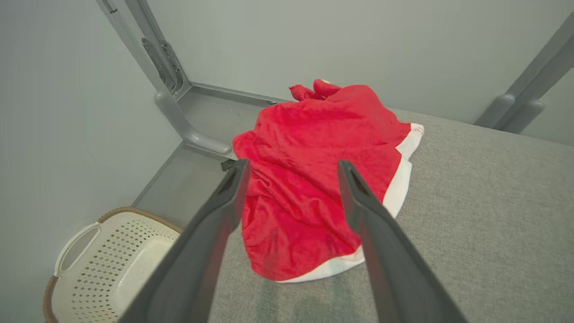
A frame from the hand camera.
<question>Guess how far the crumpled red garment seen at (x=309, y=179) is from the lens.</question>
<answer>About 205 mm.</answer>
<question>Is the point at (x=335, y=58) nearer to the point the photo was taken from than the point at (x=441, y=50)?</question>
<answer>No.</answer>
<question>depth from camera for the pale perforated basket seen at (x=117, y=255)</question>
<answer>About 503 mm.</answer>
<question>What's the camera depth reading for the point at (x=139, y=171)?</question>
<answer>About 549 mm.</answer>
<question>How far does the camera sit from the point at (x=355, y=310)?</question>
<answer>About 168 mm.</answer>
